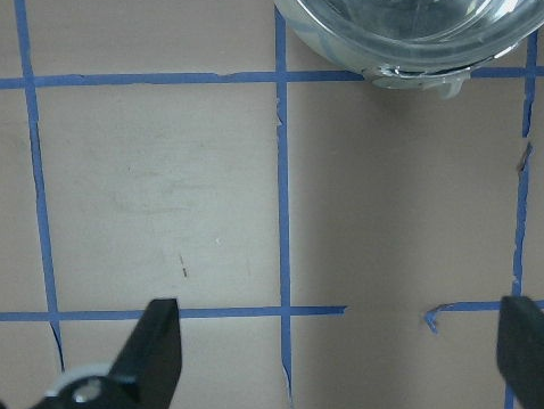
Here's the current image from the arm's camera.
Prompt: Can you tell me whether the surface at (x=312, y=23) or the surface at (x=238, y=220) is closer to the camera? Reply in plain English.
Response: Of the surface at (x=312, y=23) and the surface at (x=238, y=220), the one in front from the camera's view is the surface at (x=312, y=23).

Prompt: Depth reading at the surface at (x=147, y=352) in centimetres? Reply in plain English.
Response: The range from the camera to the surface at (x=147, y=352) is 11.9 centimeters.

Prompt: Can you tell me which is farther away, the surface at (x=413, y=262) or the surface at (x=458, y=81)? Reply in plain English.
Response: Comparing how far the surface at (x=413, y=262) and the surface at (x=458, y=81) are from the camera, the farther is the surface at (x=413, y=262).

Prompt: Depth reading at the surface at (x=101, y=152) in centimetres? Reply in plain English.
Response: The surface at (x=101, y=152) appears at a camera distance of 52.9 centimeters.

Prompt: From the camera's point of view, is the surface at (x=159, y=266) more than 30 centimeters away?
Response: yes

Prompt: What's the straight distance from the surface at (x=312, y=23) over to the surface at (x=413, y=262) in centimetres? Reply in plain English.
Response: The surface at (x=413, y=262) lies at a distance from the surface at (x=312, y=23) of about 27.8 centimeters.

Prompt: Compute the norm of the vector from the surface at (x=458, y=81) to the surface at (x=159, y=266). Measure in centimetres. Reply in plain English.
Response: The Euclidean distance from the surface at (x=458, y=81) to the surface at (x=159, y=266) measures 33.8 centimeters.

